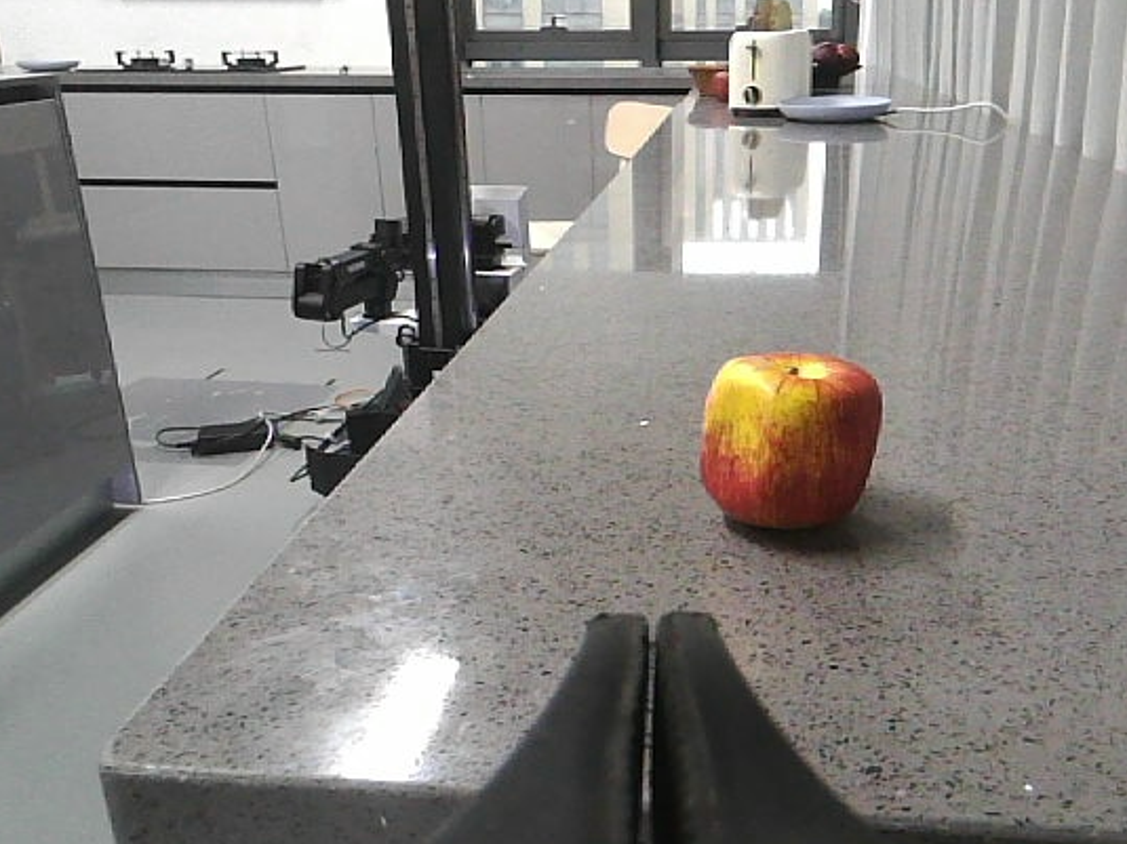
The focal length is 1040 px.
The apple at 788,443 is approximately 7 cm in width.
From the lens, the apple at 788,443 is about 39 cm away.
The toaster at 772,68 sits 222 cm from the camera.
